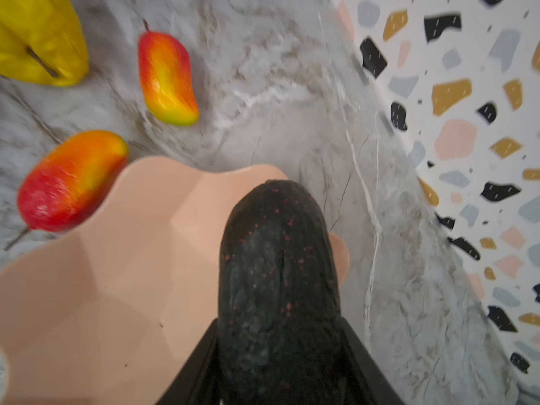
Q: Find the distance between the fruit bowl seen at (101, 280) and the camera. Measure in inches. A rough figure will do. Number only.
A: 7
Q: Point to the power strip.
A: not in this picture
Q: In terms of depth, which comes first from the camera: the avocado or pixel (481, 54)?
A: avocado
